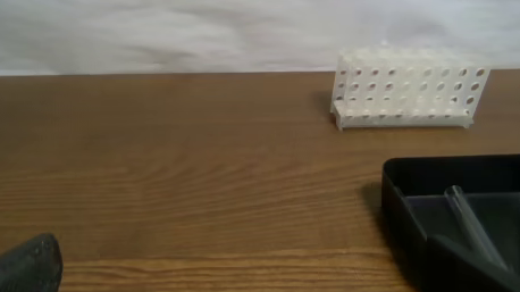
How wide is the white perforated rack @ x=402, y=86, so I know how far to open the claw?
9.9 centimetres.
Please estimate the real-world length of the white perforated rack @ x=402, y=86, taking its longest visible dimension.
18.7 centimetres.
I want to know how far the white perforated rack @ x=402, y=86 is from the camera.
45.7 centimetres.
